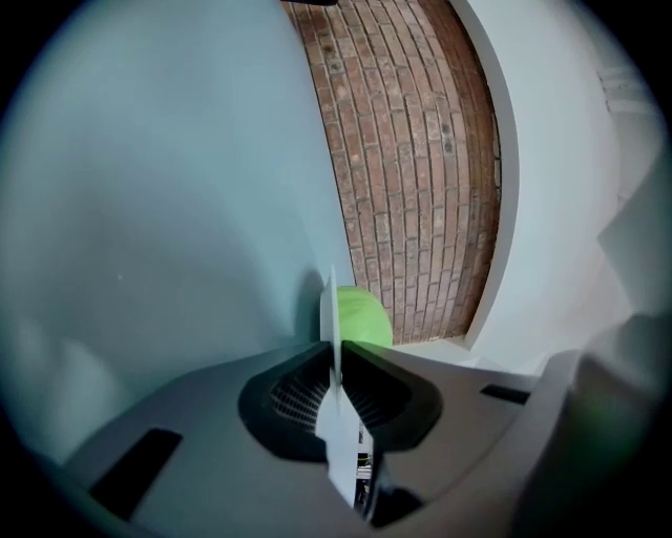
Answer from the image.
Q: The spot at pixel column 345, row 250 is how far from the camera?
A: Around 56.2 centimeters.
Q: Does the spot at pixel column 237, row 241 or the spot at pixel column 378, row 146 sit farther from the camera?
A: The spot at pixel column 378, row 146.
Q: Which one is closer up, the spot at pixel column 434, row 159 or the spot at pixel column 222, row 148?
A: The spot at pixel column 222, row 148.
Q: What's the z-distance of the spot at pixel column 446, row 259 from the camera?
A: Around 61.7 centimeters.
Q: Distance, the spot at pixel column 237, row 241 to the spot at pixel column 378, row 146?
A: Around 57.2 centimeters.
